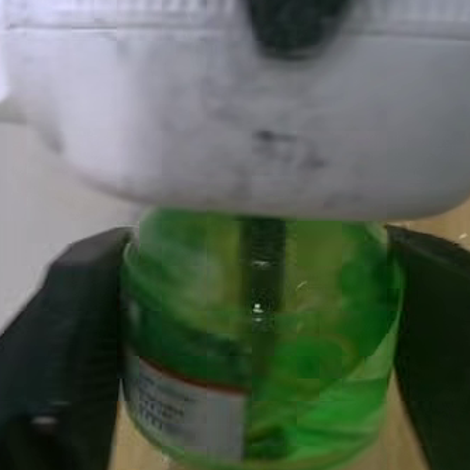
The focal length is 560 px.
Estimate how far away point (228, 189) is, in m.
0.057
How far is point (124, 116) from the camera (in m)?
0.057
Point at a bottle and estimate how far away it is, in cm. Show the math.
Location: (261, 318)
Edges: (125, 338), (393, 358)
Span in the image = √((393 - 125)² + (358 - 338)²) = 269 px
Real span ≈ 3.7 cm
Distance = focal length · real span / span in the image = 560 · 3.7 / 269 = 7.7 cm
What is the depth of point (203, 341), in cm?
7.2
